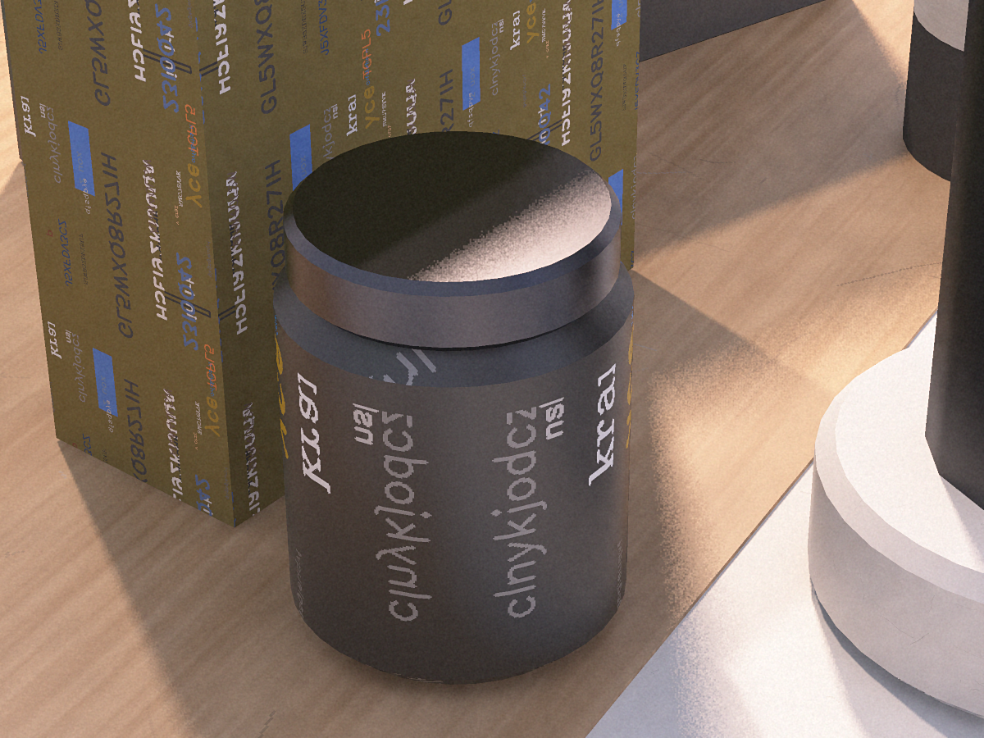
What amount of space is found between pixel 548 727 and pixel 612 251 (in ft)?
0.321

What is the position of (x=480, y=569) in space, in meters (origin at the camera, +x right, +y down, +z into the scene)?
(-0.002, 0.039, 0.489)

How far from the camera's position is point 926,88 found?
695mm

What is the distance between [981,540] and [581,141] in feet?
0.554

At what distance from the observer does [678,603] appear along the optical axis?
0.534 metres

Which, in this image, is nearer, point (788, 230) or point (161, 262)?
point (161, 262)

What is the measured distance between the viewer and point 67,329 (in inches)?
22.31

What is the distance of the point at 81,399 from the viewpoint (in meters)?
0.575

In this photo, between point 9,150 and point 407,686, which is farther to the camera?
point 9,150

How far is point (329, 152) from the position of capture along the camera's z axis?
0.539 meters

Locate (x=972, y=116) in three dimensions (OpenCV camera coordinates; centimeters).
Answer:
(9.2, -4.8, 47.5)

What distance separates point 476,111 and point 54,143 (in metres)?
0.099

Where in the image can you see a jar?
(455, 404)

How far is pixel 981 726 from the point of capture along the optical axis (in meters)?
0.501

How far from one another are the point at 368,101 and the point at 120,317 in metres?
0.073

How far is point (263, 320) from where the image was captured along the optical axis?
541 millimetres

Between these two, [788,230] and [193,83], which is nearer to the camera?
[193,83]

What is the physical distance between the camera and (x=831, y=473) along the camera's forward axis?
0.519 m
